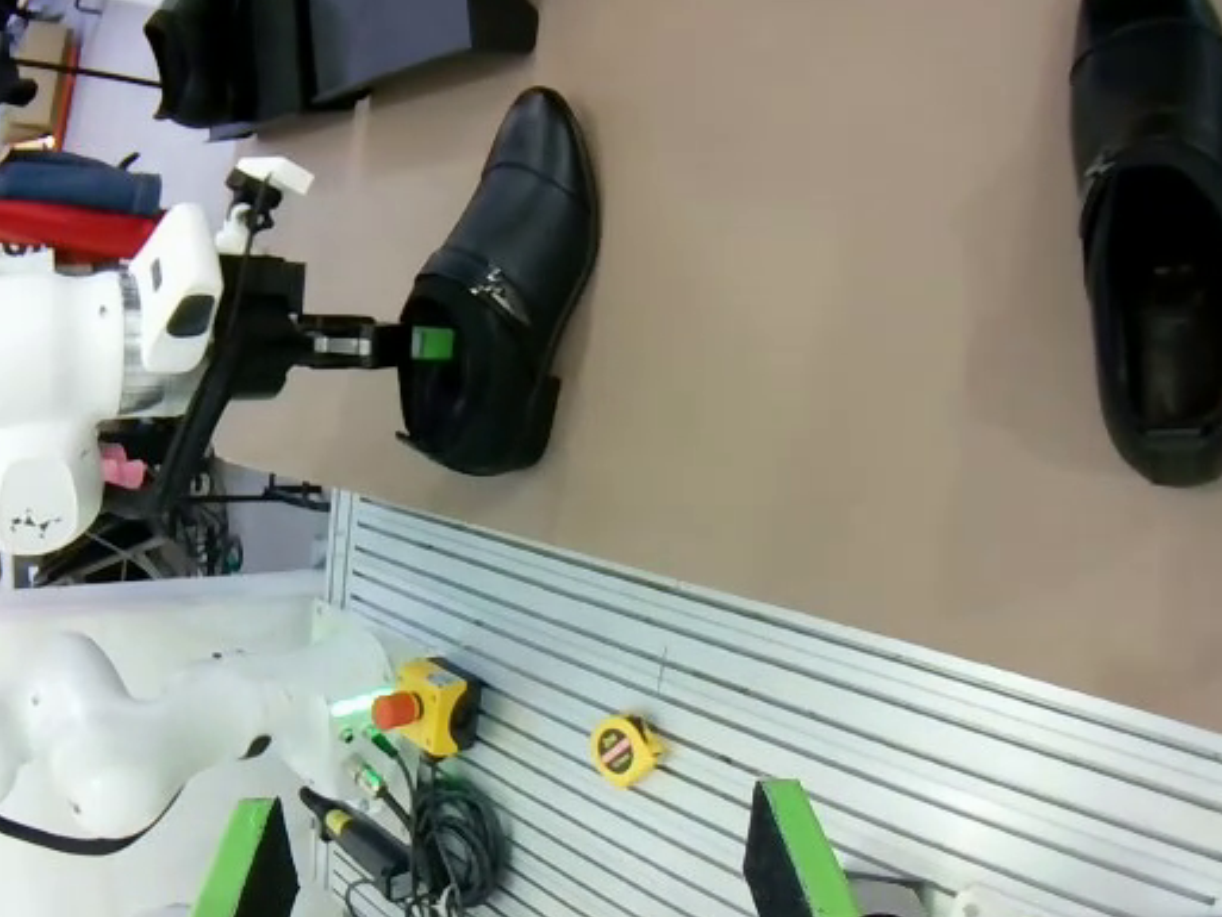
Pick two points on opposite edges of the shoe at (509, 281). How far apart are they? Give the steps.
Physical size ≈ 10.2 cm
Edges: (426, 260), (576, 299)
Size in the image = √((576 − 426)² + (299 − 260)²) = 155 px
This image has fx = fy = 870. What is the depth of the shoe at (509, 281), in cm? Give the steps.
Distance = focal length × physical size ÷ size in the image = 870 × 10.2 ÷ 155 = 57.3 cm
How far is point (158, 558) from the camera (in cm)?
356.7
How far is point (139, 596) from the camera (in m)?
1.988
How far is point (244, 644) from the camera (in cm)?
203.5
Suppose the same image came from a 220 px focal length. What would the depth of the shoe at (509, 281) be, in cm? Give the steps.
Distance = focal length × physical size ÷ size in the image = 220 × 10.2 ÷ 155 = 14.5 cm
